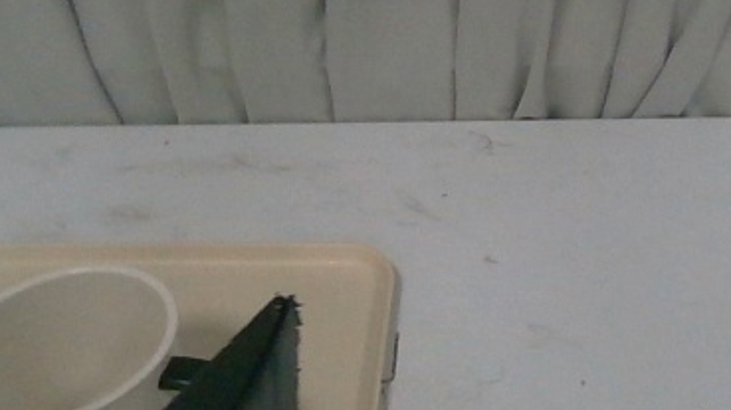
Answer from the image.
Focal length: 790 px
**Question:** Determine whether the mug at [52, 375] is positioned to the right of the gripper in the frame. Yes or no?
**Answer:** No

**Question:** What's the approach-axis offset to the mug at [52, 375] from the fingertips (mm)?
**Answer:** About 189 mm

